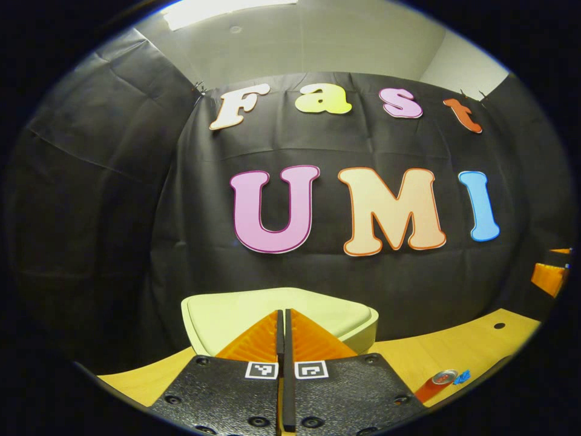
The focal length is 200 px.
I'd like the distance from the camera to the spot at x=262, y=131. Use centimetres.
63.4
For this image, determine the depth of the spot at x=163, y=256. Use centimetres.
59.6
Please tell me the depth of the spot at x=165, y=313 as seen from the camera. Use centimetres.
54.5
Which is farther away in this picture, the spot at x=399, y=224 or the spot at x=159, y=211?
spot at x=159, y=211
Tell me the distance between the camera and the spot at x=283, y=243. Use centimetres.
56.0
